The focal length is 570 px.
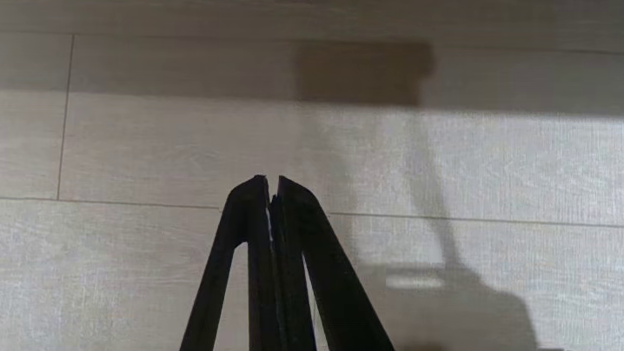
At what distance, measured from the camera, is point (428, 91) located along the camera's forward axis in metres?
0.670

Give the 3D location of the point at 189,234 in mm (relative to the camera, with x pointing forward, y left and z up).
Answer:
(605, 135, -64)

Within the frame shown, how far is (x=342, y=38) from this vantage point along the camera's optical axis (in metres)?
0.669

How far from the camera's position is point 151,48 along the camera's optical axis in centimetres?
64.0

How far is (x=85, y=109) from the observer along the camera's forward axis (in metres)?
0.617

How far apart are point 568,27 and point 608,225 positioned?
22.6 cm

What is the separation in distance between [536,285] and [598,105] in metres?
0.214

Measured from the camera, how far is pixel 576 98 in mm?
688

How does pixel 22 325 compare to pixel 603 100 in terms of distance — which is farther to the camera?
pixel 603 100

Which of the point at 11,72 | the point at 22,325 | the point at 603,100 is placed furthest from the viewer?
the point at 603,100

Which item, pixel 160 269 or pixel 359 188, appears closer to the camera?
pixel 160 269

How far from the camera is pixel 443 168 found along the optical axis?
25.80 inches

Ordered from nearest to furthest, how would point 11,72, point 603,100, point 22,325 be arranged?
1. point 22,325
2. point 11,72
3. point 603,100

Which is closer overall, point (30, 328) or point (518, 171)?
point (30, 328)

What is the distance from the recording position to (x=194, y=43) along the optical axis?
647 millimetres

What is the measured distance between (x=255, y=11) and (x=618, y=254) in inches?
18.86

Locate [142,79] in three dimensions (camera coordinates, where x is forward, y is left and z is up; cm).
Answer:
(63.2, 19.3, 11.0)

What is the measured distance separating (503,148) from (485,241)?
107mm

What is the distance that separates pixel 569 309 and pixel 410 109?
273 mm

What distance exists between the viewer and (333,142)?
25.41 inches

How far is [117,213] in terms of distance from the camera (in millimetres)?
599

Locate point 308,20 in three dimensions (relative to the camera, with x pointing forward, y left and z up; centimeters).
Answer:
(66.8, 0.8, 17.6)

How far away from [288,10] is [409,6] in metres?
0.137
